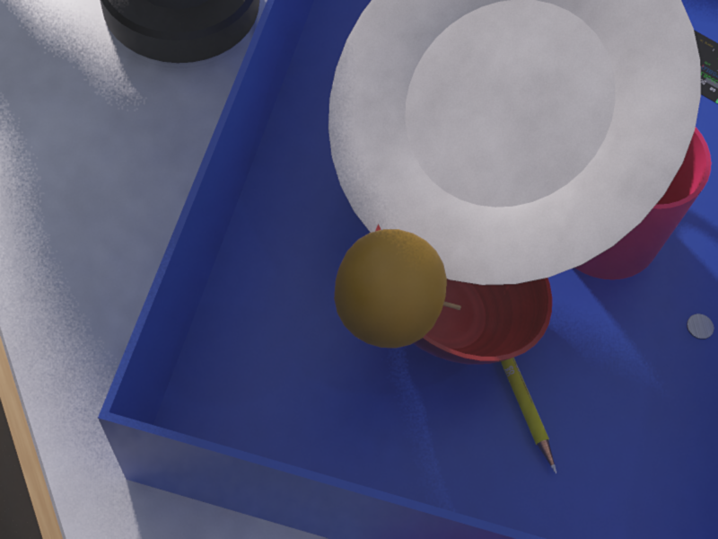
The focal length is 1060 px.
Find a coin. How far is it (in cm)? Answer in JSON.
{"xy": [700, 326], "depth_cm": 73.6}
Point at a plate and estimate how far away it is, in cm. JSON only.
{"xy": [513, 126], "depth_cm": 66.2}
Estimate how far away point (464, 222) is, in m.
0.659
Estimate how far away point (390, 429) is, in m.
0.688
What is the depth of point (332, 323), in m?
0.719
